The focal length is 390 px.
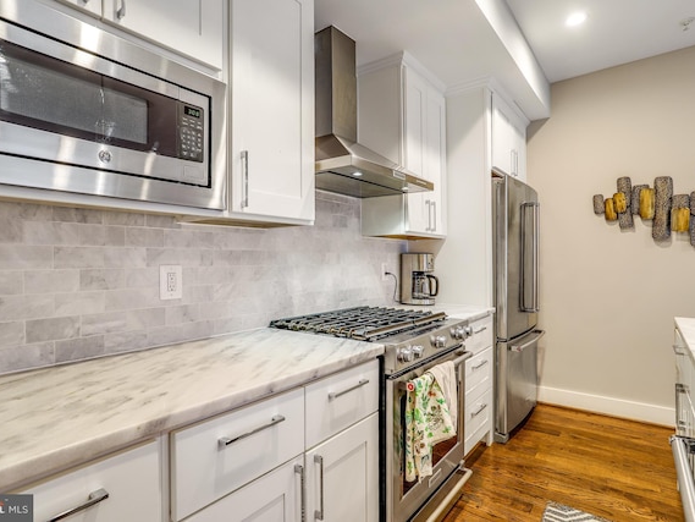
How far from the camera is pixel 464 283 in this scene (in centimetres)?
287

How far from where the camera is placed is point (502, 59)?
8.16ft

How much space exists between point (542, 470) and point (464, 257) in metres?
1.42

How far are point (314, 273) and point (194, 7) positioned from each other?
4.41 feet

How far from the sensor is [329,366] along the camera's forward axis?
127 cm

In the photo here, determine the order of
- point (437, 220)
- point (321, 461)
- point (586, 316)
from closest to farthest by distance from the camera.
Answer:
point (321, 461) → point (437, 220) → point (586, 316)

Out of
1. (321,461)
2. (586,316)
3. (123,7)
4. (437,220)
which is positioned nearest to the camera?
(123,7)

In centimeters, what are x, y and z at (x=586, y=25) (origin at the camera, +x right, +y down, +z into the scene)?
(162, -160, 271)

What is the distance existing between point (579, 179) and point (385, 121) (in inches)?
81.2

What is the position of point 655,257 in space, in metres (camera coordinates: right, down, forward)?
(2.44, -0.03, 3.18)

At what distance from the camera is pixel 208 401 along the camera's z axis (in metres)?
0.91

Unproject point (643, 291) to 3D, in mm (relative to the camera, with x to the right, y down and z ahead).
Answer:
(2384, 247, 3233)

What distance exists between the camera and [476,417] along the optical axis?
8.18 ft

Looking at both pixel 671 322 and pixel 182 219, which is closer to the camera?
pixel 182 219

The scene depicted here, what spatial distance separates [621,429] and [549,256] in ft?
4.84

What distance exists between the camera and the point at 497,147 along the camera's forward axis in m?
2.98

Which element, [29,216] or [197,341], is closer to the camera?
[29,216]

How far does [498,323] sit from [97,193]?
254 cm

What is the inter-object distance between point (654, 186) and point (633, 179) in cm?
15

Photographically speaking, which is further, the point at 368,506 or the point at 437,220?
the point at 437,220

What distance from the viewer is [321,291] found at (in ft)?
7.46

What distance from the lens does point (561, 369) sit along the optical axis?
3.56 m

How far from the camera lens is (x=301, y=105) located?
5.47ft
